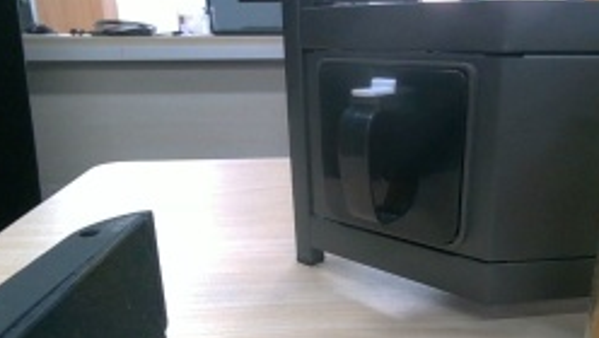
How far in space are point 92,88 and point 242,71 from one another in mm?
426

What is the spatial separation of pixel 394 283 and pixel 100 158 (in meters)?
1.49

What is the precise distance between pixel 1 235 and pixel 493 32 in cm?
37.6

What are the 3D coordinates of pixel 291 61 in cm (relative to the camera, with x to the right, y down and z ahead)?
(-0.4, -6.3, 31.4)

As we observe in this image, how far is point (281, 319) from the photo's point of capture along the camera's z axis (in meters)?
0.28

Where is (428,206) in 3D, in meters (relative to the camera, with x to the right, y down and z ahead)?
(0.067, 0.019, 0.263)

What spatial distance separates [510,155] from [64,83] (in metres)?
1.57

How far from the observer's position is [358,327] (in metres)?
0.27

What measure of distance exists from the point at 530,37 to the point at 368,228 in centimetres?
13.3

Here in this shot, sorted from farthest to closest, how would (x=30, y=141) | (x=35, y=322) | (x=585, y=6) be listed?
(x=30, y=141) → (x=585, y=6) → (x=35, y=322)

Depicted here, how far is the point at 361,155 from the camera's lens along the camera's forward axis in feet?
0.83

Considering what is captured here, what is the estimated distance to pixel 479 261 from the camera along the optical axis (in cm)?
25.1

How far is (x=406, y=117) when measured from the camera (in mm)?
261

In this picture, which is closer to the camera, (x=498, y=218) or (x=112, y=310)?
(x=112, y=310)

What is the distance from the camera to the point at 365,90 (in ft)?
0.87

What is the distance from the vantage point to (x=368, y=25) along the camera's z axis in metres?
0.27

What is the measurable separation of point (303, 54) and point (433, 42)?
0.277 feet

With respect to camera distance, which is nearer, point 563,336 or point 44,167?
point 563,336

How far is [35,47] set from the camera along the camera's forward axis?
5.043ft

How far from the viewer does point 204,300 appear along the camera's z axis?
0.993ft

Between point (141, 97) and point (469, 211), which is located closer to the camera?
point (469, 211)

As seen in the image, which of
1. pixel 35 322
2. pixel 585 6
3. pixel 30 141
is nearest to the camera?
pixel 35 322

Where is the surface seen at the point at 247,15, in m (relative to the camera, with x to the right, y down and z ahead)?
(-0.175, -0.537, 1.906)
